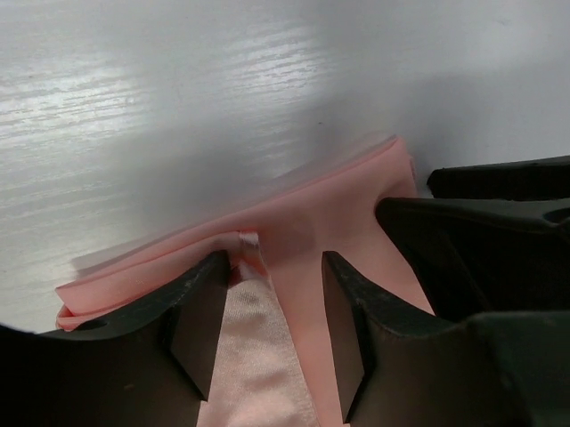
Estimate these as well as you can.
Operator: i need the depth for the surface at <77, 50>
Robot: Around 11.5 cm.
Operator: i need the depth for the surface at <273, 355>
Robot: Around 17.6 cm.
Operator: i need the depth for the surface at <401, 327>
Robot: Around 6.8 cm.
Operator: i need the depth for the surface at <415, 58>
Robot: Around 15.1 cm.
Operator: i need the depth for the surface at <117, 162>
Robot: Around 13.0 cm.
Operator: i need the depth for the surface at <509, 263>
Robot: Around 10.5 cm.
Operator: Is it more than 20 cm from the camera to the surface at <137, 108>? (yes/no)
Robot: No.
